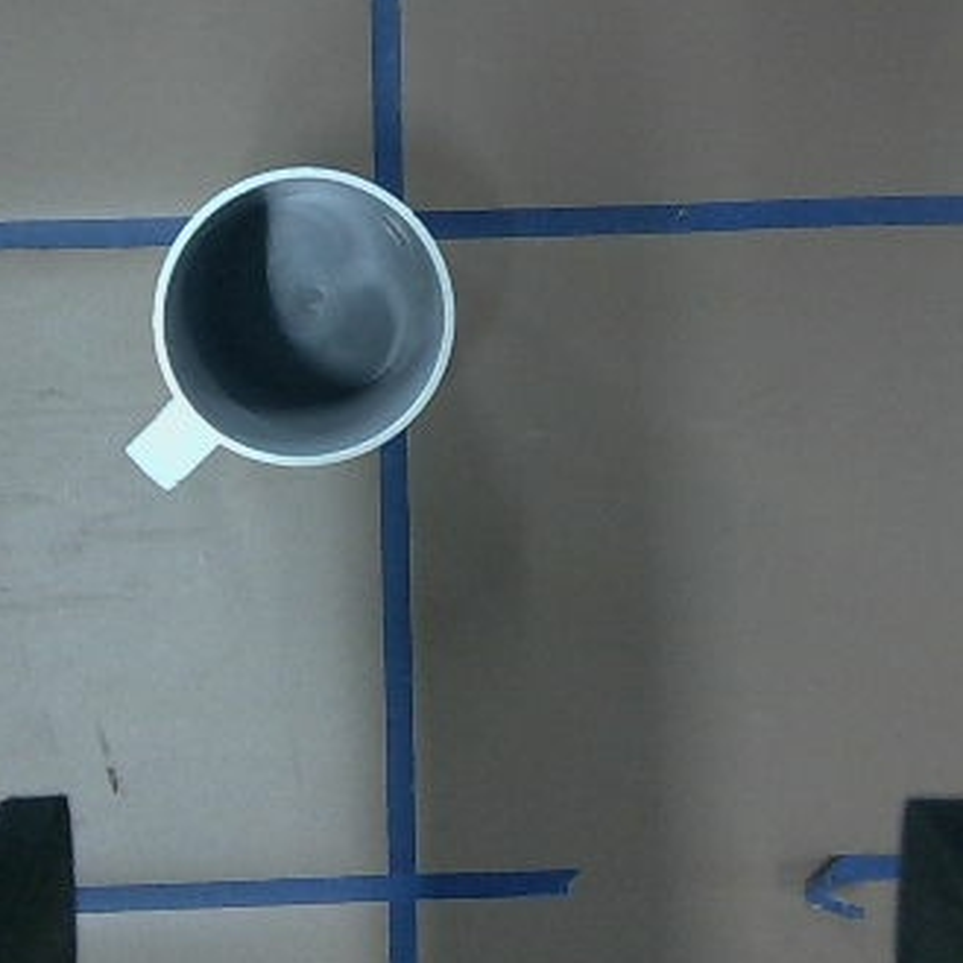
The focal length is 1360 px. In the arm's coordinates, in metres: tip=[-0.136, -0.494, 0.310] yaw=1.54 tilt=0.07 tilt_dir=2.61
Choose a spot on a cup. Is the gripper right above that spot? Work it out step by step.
Cup: pixel (300, 294)
Going straight down, the gripper lands at: (384, 462)
Error right in the picture ≈ -0.028 m
Error up in the picture ≈ 0.060 m
Picture right, in the arm's axes = (cos(yaw), sin(yaw)) = (cos(1.54), sin(1.54)) = (0.031, 1.000)
Picture up, in the arm's axes = (-sin(yaw), cos(yaw)) = (-1.000, 0.031)
Move = error right × picture right + error up × picture up = -0.028 × (0.031, 1.000) + 0.060 × (-1.000, 0.031) = (-0.061, -0.026) m
New position = tip + move = (-0.136, -0.494) + (-0.061, -0.026) = (-0.197, -0.520) m
Distance to move = √((-0.061)² + (-0.026)²) = 0.066 m
Lined up (within 0.02 m)? 0.066 ≥ 0.02, so no
